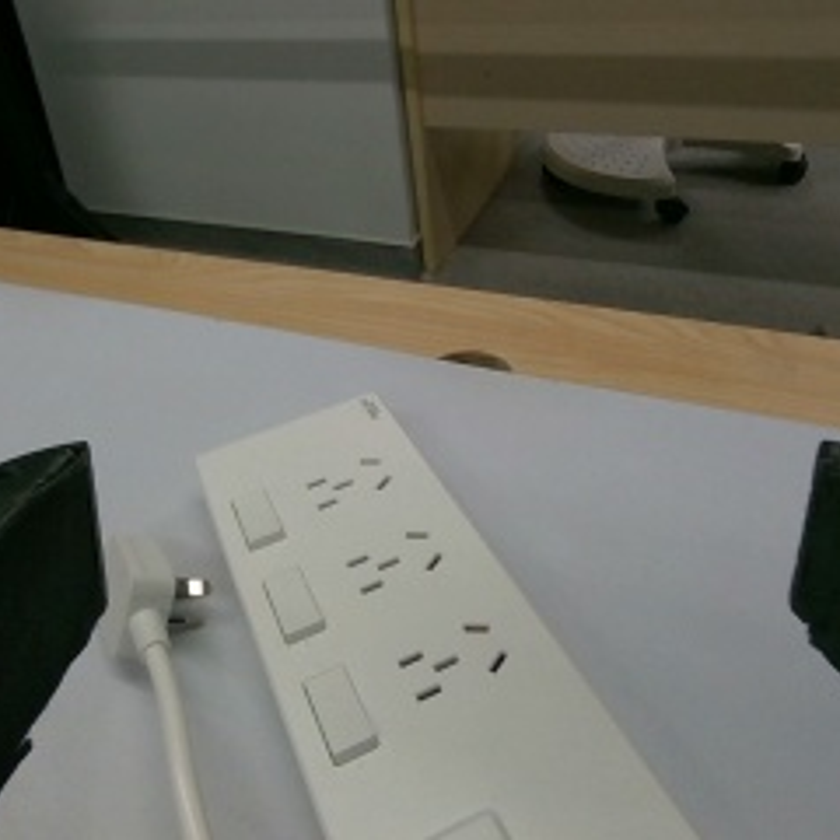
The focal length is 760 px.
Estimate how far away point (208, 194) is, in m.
1.72
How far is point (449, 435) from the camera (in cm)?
34.7
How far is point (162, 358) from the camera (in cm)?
42.4
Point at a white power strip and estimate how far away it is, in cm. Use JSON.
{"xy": [460, 743], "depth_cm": 21.2}
